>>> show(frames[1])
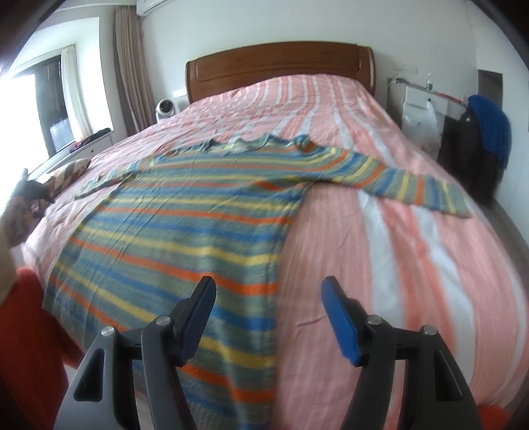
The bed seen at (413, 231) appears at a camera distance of 19.0 centimetres.
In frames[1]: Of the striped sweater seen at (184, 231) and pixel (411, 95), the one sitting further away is pixel (411, 95).
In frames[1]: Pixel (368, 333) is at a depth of 6.6 centimetres.
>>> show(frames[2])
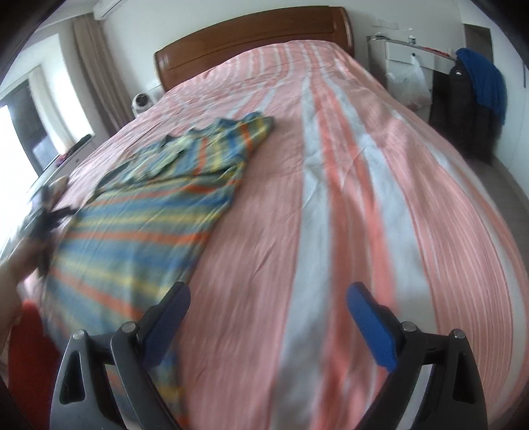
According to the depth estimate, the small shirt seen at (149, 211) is 22.3 centimetres from the camera.
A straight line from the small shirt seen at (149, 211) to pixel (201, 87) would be 138.9 centimetres long.
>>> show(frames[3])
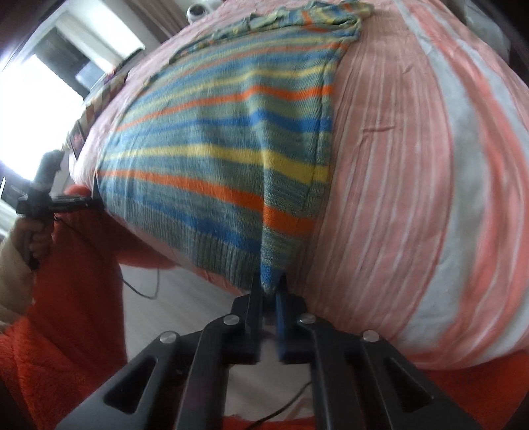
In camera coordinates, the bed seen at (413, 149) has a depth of 7.7 centimetres.
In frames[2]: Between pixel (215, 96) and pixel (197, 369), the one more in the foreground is pixel (197, 369).
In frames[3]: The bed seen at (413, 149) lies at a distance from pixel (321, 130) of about 5.1 centimetres.
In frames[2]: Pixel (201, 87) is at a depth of 114.6 centimetres.
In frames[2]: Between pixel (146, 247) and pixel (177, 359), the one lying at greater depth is pixel (146, 247).
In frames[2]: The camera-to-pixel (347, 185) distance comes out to 19.3 centimetres.
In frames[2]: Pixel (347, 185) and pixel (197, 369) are 20.9 centimetres apart.
